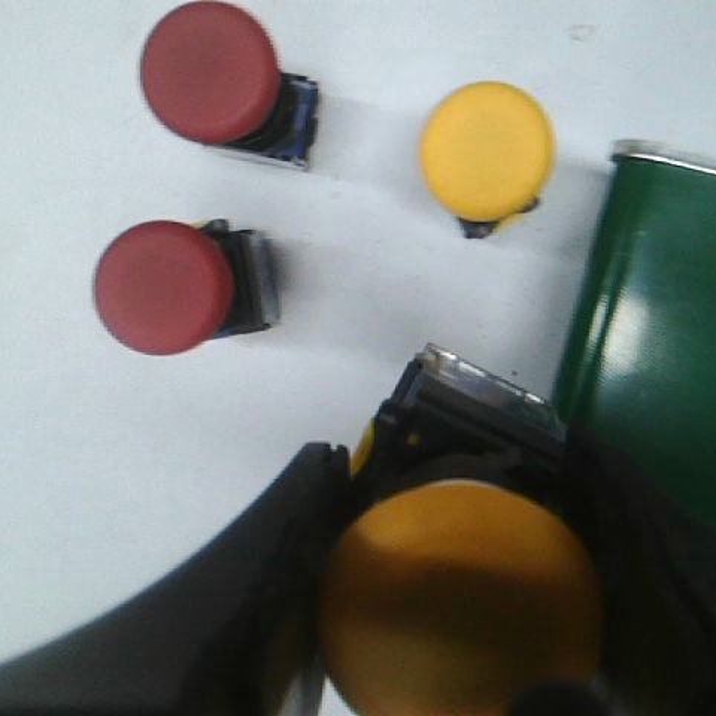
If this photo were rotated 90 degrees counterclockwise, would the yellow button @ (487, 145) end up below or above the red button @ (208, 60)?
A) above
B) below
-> A) above
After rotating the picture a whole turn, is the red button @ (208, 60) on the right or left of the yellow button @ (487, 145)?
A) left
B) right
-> A) left
